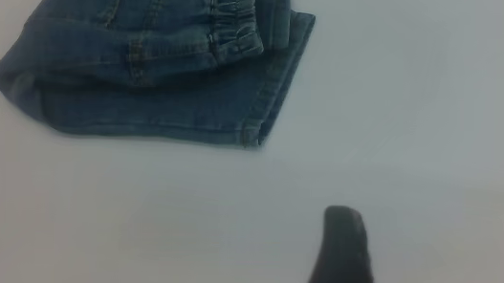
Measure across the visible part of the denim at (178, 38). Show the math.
Real span ≈ 27.0 cm
Endpoints: (29, 19), (300, 54)
Apparent span = sqrt((300 - 29)^2 + (54 - 19)^2) = 273 px
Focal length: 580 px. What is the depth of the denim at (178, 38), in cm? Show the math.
Distance from the camera = focal length * real span / apparent span = 580 * 27.0 / 273 = 57.4 cm
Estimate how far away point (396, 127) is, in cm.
53.2
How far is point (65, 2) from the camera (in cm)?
59.1
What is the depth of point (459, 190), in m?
0.489
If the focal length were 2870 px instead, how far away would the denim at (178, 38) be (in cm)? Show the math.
Distance from the camera = focal length * real span / apparent span = 2870 * 27.0 / 273 = 283.8 cm
